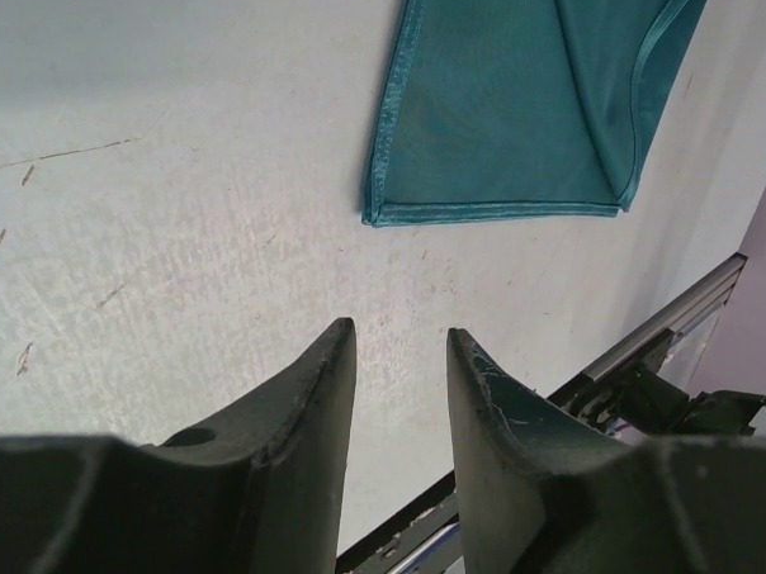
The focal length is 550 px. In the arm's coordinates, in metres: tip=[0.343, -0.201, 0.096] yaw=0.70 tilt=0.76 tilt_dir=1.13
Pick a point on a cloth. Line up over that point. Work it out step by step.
Cloth: at (540, 48)
Going straight down, the gripper lands at: (247, 223)
Offset right in the image ~ 0.164 m
Offset up in the image ~ 0.041 m
Image right, in the arm's axes = (cos(yaw), sin(yaw)) = (cos(0.70), sin(0.70)) = (0.765, 0.644)
Image up, in the arm's axes = (-sin(yaw), cos(yaw)) = (-0.644, 0.765)
Move = offset right * image right + offset up * image up = 0.164 * (0.765, 0.644) + 0.041 * (-0.644, 0.765) = (0.099, 0.137) m
Goal = tip + move = (0.343, -0.201) + (0.099, 0.137) = (0.442, -0.064) m
Distance to move = sqrt(0.099**2 + 0.137**2) = 0.169 m
Lined up to begin with (within 0.02 m)? 0.169 >= 0.02, so no
